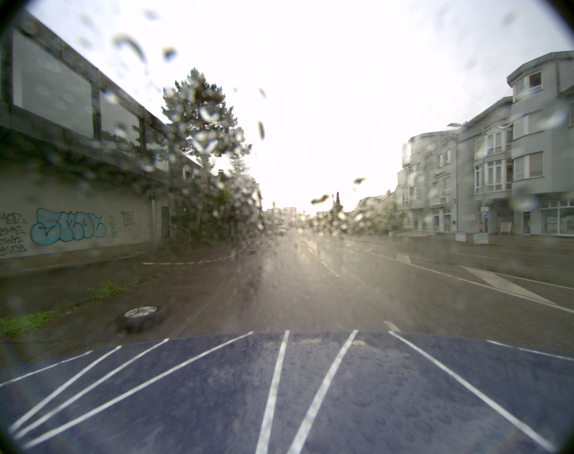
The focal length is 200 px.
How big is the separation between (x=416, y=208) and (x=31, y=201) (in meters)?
30.9

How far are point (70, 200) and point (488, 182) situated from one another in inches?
1044

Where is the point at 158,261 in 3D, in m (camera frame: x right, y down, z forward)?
(-6.21, 1.52, 9.68)

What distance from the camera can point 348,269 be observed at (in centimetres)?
795

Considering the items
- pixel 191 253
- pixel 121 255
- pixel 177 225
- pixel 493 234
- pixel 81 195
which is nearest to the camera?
pixel 81 195

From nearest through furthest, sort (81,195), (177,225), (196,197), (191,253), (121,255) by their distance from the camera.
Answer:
1. (81,195)
2. (121,255)
3. (191,253)
4. (177,225)
5. (196,197)

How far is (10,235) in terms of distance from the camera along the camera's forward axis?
6.07 metres

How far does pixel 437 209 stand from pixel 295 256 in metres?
20.2

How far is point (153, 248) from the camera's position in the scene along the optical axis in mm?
12314

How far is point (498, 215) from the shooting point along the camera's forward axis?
59.9 feet

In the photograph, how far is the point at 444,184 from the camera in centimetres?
2138

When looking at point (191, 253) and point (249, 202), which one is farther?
point (249, 202)

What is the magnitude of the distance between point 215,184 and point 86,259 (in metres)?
10.6

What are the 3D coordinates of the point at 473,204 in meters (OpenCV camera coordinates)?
(17.05, -2.25, 18.52)

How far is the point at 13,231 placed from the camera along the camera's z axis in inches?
242

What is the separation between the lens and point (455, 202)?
19.3 metres

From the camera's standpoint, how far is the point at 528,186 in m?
14.0

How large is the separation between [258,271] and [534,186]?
19450mm

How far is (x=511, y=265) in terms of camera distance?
797 cm

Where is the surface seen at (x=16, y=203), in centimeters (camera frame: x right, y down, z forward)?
(-840, -80, 624)

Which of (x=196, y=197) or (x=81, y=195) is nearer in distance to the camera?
(x=81, y=195)

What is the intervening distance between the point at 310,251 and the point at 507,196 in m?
16.2

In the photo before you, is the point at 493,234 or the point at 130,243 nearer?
the point at 130,243
